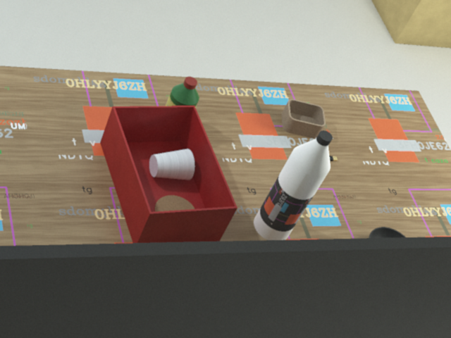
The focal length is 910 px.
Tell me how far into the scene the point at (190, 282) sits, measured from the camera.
~4.1 feet
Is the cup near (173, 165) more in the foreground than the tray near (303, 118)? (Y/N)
Y
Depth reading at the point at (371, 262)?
~4.5 feet
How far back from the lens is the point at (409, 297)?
~4.9 feet
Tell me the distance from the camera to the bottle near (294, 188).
~6.4 feet
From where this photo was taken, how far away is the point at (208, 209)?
~6.2 feet
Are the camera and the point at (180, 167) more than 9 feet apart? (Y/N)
N
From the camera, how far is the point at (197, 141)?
~6.8 feet
